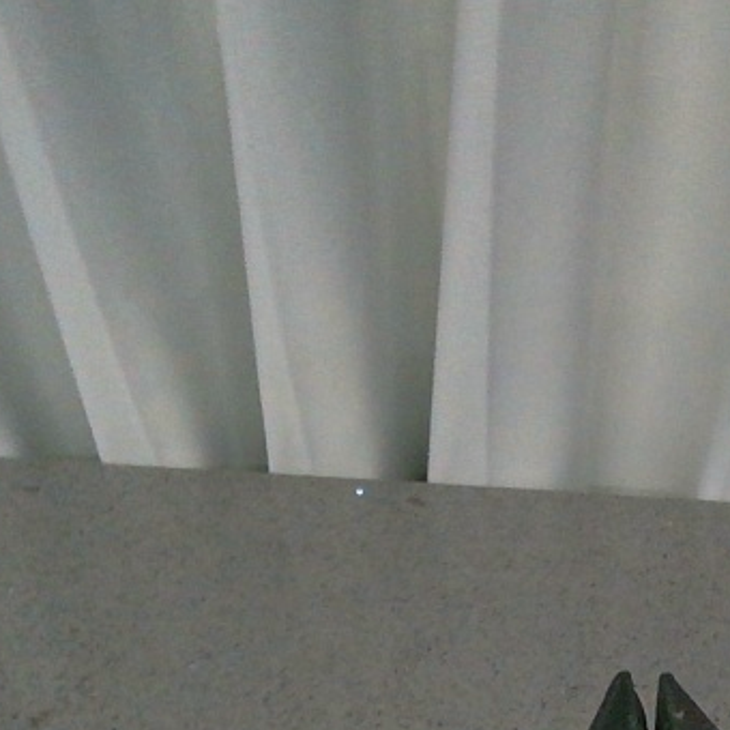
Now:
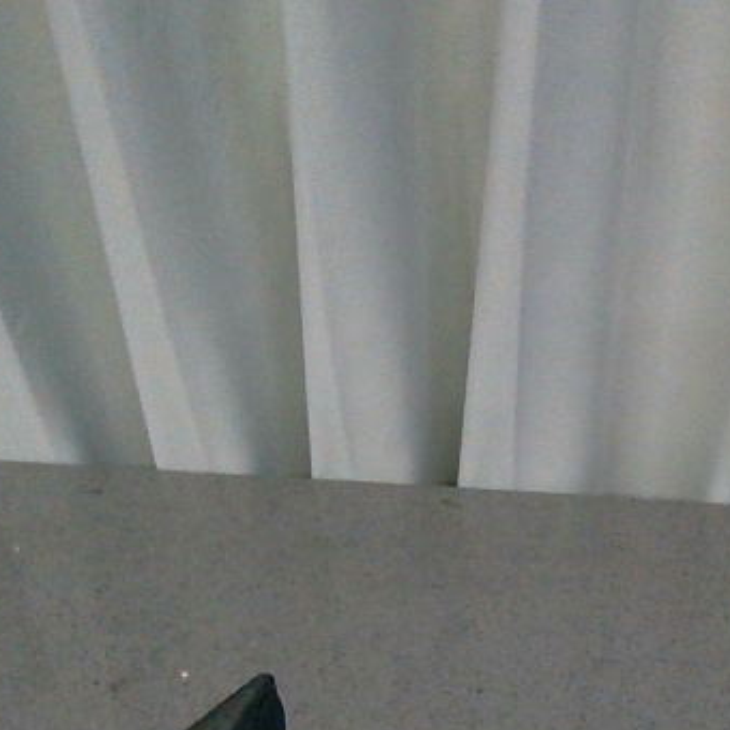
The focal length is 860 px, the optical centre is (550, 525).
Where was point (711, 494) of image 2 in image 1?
[702, 491]
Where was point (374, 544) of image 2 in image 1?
[333, 549]
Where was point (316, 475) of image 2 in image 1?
[273, 469]
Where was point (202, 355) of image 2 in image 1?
[142, 340]
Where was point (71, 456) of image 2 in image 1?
[8, 447]
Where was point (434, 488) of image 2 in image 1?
[401, 484]
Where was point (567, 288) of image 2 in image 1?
[542, 268]
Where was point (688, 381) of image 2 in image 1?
[676, 368]
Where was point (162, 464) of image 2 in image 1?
[105, 457]
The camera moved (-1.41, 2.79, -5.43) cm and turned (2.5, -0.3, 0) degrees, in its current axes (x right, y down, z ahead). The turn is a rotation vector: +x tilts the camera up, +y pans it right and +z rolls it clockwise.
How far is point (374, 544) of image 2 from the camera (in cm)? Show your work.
Same point in image 1: (333, 549)
Lens distortion: small
Corrected for the turn = (333, 549) rotated by (-2.5, 0.3, 0) degrees = (337, 587)
Shift in y = 587 - 544 = 43 px
Pixels from centre = 587 - 525 = 62 px
Depth = (focal length * move down - pixels from centre * move ahead) / shift = (860 * 2.79 - 62 * (-5.43)) / 43 = (2399.4 - (-336.66)) / 43 = 2736.06 / 43 = 63.6 cm
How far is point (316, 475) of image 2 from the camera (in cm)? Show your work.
Same point in image 1: (273, 469)
Lens distortion: small
Corrected for the turn = (273, 469) rotated by (-2.5, 0.3, 0) degrees = (278, 507)
Shift in x = 278 - 316 = -38 px
Pixels from centre = 278 - 550 = -272 px
Depth = (focal length * move right - pixels from centre * move ahead) / shift = (860 * (-1.41) - (-272) * (-5.43)) / (-38) = (-1212.6 - 1476.96) / (-38) = -2689.56 / (-38) = 70.8 cm
